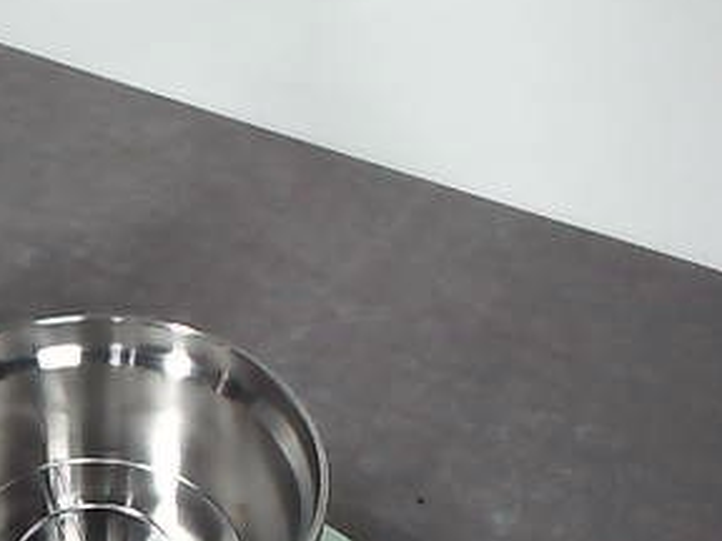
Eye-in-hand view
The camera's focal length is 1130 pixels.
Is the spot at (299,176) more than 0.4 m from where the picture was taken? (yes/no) Yes
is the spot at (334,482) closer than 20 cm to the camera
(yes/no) No
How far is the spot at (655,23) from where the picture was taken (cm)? Approximately 70.8 cm
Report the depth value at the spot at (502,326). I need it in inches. Approximately 27.0 in
